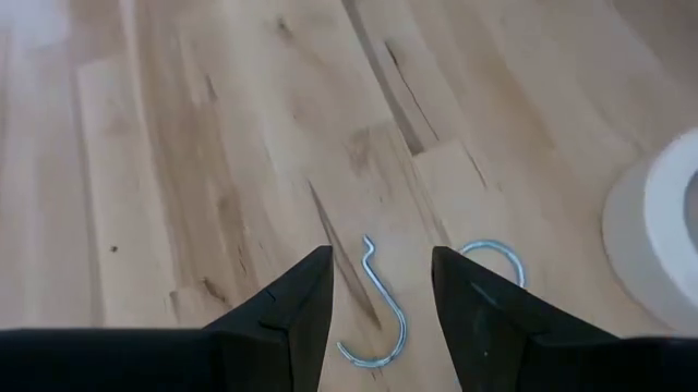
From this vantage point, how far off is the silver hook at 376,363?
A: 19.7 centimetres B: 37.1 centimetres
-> A
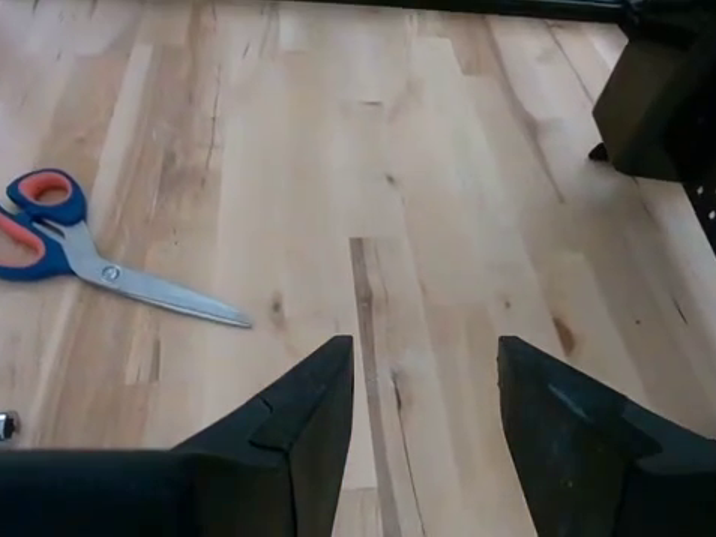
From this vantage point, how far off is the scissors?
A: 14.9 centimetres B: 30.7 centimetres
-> B
